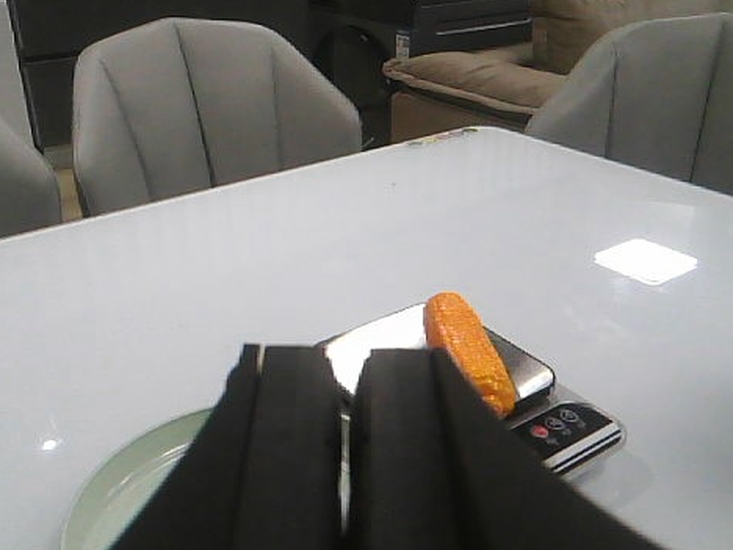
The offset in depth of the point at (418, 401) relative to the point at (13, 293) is -64 centimeters.
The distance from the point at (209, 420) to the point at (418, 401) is 3 centimeters.
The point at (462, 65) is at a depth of 193 centimeters.
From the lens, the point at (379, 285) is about 75 centimeters away.
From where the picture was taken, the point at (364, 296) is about 73 centimeters away.
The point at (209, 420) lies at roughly 10 centimeters from the camera.
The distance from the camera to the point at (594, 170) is 103 centimeters.
